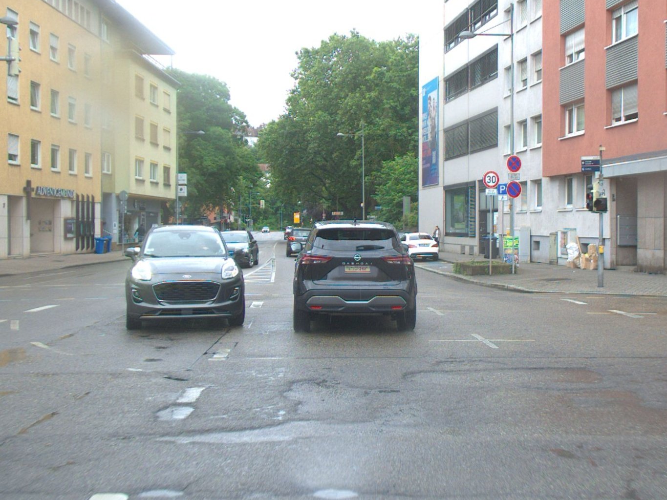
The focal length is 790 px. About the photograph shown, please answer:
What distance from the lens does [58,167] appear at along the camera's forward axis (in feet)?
150

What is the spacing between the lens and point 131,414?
656 centimetres

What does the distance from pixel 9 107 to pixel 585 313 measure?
33648 mm

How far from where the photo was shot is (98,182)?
51.8 metres

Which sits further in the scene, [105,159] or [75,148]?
[105,159]

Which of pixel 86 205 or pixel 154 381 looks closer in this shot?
pixel 154 381

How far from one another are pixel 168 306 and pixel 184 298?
31 centimetres

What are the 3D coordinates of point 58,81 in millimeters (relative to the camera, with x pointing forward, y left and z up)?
(45496, 15520, 9122)

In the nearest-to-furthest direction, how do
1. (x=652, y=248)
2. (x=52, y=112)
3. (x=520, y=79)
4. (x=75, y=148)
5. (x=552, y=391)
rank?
(x=552, y=391) → (x=652, y=248) → (x=520, y=79) → (x=52, y=112) → (x=75, y=148)

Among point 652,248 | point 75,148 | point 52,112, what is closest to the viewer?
point 652,248

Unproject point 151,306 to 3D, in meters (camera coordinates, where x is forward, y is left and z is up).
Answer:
(11.79, 2.66, -0.79)

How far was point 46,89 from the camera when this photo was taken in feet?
144

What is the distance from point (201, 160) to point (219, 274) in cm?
6924

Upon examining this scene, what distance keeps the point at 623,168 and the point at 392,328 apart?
18116mm

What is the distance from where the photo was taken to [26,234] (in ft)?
136

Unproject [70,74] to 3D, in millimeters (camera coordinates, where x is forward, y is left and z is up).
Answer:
(47119, 15378, 9807)

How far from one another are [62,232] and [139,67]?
1611 cm

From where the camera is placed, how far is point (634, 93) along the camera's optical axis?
26.4 meters

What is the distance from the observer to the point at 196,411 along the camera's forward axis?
6.68 meters

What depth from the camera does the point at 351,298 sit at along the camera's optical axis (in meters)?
10.7

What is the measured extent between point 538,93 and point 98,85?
97.7ft

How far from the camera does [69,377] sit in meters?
8.18

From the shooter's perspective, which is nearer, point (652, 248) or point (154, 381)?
point (154, 381)
